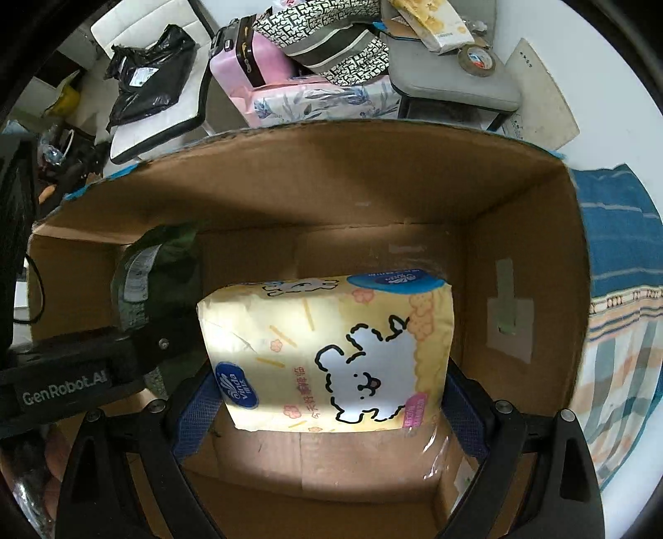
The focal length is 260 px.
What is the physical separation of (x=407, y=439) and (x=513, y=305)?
129 millimetres

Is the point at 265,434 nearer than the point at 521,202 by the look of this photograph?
No

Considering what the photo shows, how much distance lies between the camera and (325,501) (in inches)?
6.58

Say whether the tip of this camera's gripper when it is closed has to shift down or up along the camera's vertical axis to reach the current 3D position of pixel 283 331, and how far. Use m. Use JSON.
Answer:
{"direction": "up", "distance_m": 0.019}

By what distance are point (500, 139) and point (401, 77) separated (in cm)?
64.2

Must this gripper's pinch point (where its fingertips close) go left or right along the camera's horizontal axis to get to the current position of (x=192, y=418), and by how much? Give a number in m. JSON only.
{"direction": "left", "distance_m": 0.049}

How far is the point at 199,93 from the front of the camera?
52.8 cm

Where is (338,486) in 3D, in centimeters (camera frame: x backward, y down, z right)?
(-16.7, 17.6, 0.7)

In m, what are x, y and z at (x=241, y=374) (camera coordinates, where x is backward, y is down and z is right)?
(-0.090, 0.036, -0.034)

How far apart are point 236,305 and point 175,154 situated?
0.058 metres

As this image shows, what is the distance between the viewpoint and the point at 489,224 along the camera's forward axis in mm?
122

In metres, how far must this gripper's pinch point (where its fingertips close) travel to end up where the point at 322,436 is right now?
0.092

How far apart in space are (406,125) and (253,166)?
0.054 meters

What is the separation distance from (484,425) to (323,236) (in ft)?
0.469

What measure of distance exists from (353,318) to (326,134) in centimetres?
5.8

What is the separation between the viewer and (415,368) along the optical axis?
3.38 inches

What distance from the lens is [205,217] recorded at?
0.137 m

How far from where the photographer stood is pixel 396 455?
163mm

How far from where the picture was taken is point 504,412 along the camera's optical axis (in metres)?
0.063

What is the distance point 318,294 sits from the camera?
0.084 m

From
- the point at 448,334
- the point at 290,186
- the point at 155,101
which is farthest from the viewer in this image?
the point at 155,101

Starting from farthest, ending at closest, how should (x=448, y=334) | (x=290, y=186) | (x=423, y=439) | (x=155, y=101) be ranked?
(x=155, y=101) > (x=423, y=439) > (x=290, y=186) > (x=448, y=334)

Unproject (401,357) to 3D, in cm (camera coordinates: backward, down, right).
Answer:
(-8.5, 2.7, 2.5)

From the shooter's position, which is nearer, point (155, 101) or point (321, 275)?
point (321, 275)

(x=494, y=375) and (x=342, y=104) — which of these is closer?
(x=494, y=375)

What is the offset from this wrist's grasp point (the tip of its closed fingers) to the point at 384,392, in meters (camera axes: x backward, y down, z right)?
(0.040, 0.005, 0.020)

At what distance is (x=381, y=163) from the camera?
0.274 feet
